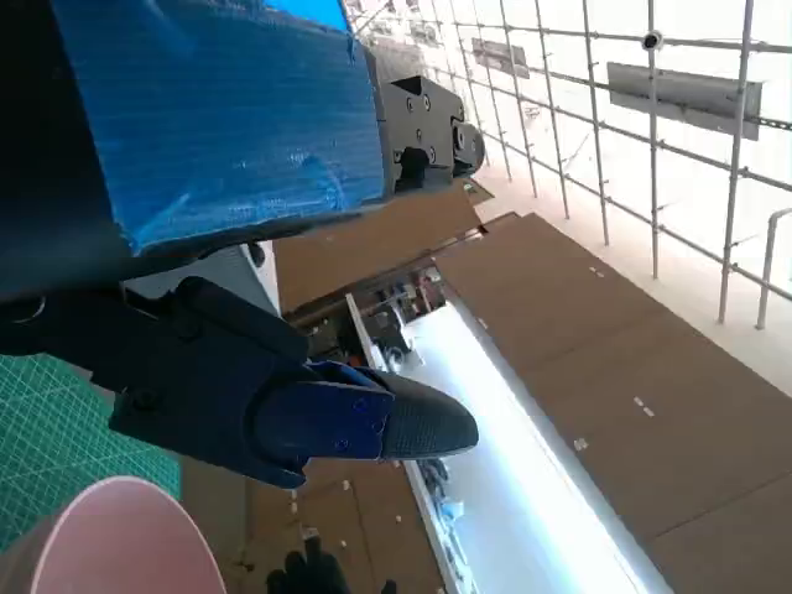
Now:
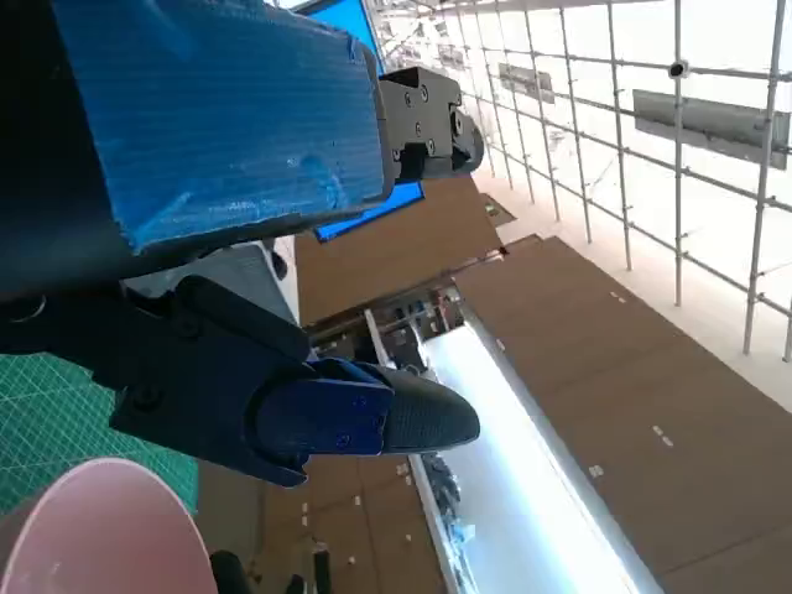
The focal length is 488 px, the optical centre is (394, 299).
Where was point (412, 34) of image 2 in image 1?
[382, 9]
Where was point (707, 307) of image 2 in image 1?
[683, 279]
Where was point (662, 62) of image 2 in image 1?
[636, 34]
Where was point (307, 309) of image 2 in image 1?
[286, 295]
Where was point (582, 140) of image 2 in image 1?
[557, 115]
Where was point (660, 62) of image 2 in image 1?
[633, 34]
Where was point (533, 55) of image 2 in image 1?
[507, 29]
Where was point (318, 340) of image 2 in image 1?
[300, 326]
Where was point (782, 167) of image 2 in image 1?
[755, 138]
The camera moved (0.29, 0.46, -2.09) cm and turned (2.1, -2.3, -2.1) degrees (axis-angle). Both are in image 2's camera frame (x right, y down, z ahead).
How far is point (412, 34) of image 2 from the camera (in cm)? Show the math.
Match in image 1: (382, 9)
Lens distortion: small
Without the rotation = (382, 9) rotated by (-2.1, 2.3, 2.1) degrees = (412, 33)
Disparity in y = 33 - 34 = -1 px, too small to triangulate
Depth by eye ~ 490.4 cm
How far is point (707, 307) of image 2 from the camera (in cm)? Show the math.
Match in image 1: (683, 279)
Lens distortion: small
Without the rotation = (683, 279) rotated by (-2.1, 2.3, 2.1) degrees = (710, 308)
Disparity in x = 710 - 707 = 3 px, too small to triangulate
Depth by eye ~ 317.8 cm
